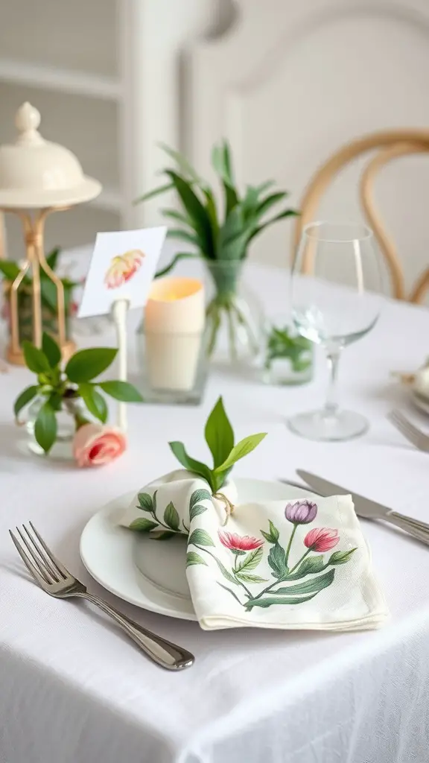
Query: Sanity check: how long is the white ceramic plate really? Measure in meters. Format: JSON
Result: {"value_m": 0.18}
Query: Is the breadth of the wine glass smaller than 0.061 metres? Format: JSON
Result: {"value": false}
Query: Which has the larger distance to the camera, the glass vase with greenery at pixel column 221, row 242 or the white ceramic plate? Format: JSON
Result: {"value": "glass vase with greenery"}
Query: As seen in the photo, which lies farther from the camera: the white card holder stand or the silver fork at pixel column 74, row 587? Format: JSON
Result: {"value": "white card holder stand"}
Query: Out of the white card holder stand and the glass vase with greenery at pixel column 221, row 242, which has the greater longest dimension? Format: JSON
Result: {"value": "glass vase with greenery"}
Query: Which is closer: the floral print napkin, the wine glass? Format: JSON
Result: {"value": "floral print napkin"}
